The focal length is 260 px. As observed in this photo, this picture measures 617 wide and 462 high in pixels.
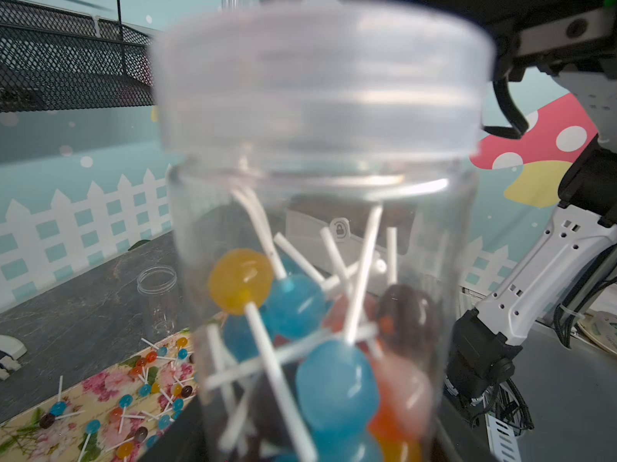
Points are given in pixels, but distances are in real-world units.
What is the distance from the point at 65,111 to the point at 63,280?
0.32 meters

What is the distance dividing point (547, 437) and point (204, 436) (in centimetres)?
61.6

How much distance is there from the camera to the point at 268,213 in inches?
2.25

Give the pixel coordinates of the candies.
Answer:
(335, 384)

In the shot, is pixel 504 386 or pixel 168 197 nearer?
pixel 504 386

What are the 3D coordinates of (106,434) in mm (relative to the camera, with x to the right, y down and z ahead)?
(-254, 240, 340)

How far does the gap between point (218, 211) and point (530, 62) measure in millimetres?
140

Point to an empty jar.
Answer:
(157, 295)

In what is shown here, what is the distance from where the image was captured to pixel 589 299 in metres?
0.59

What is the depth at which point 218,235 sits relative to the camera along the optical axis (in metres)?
0.07

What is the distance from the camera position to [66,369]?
1.311ft

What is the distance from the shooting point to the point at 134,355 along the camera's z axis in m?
0.43

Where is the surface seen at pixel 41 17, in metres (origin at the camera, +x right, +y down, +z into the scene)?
(-0.391, -0.293, 0.385)

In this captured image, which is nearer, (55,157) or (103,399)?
(103,399)

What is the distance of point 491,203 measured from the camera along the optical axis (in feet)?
2.05

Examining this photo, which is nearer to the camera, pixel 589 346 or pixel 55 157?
pixel 55 157

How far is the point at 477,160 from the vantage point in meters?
0.60

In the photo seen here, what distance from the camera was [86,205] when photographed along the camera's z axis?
22.14 inches

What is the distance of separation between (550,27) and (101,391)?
21.97 inches
